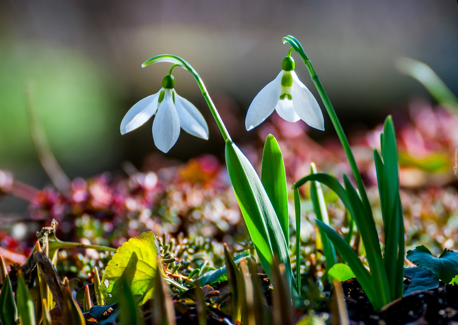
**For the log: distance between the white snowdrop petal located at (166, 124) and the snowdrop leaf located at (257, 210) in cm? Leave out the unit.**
4.9

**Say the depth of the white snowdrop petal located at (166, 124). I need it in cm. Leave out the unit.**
17.5

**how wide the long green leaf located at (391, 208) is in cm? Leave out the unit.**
0.7

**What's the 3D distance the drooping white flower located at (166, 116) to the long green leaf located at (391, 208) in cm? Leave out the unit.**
9.3

